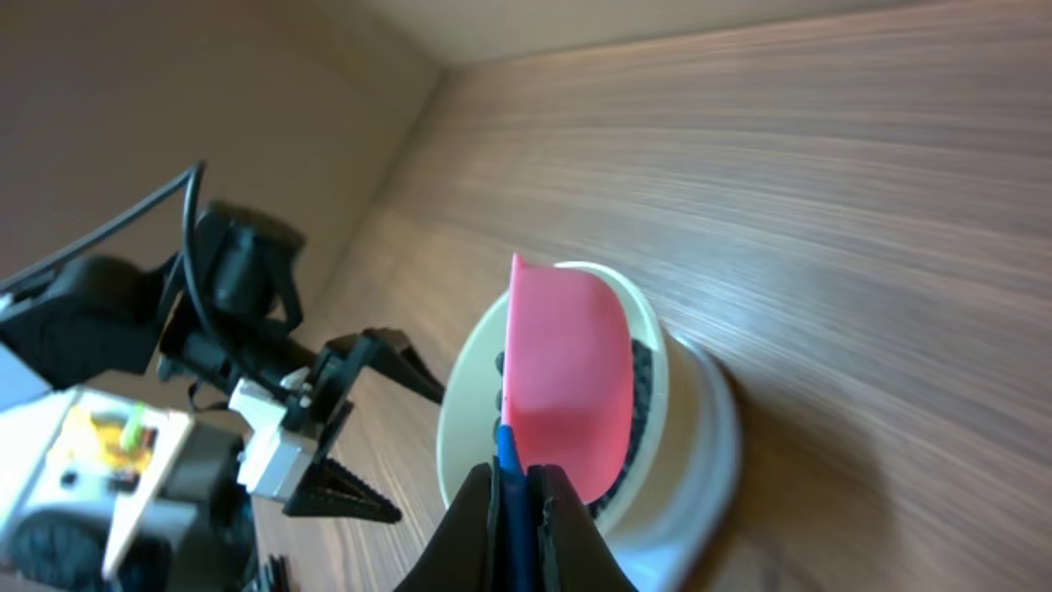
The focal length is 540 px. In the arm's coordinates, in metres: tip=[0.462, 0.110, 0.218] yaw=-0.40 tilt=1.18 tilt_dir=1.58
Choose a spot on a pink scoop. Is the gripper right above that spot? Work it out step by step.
Pink scoop: pixel (567, 347)
Going straight down, the gripper lands at: (886, 584)
Offset right in the picture: about -0.006 m
Offset up in the picture: about 0.040 m
Picture right, in the arm's axes = (cos(yaw), sin(yaw)) = (cos(-0.40), sin(-0.40)) = (0.921, -0.389)
Picture up, in the arm's axes = (-sin(yaw), cos(yaw)) = (0.389, 0.921)
Move = offset right * picture right + offset up * picture up = -0.006 * (0.921, -0.389) + 0.040 * (0.389, 0.921) = (0.010, 0.039) m
Goal = tip + move = (0.462, 0.110) + (0.010, 0.039) = (0.472, 0.149) m
Length of the move = sqrt(0.010^2 + 0.039^2) = 0.040 m
Lined up (within 0.02 m)? 0.040 >= 0.02, so no
